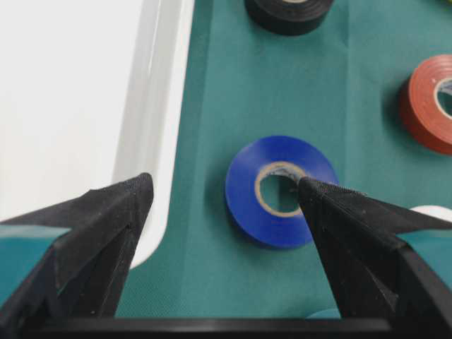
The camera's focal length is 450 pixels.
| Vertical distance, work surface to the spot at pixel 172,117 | 4.2 centimetres |
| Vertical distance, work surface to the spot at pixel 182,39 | 4.2 centimetres |
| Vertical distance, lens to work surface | 28.8 centimetres |
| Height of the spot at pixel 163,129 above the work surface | 4.3 centimetres |
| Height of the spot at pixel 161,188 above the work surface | 4.2 centimetres |
